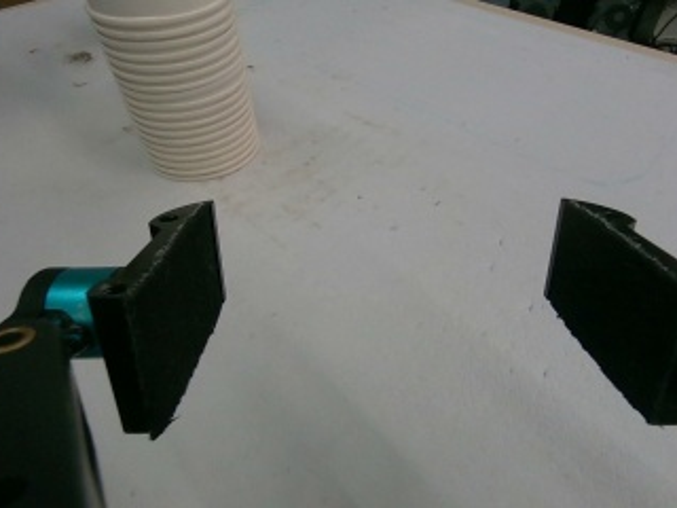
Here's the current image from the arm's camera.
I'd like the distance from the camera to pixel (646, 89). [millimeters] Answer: 341 mm
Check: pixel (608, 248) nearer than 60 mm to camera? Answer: no
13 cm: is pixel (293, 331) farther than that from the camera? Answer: yes
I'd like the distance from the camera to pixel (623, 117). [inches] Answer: 12.4 in
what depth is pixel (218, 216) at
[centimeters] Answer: 25.8 cm
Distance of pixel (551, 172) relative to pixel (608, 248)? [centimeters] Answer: 20.8 cm
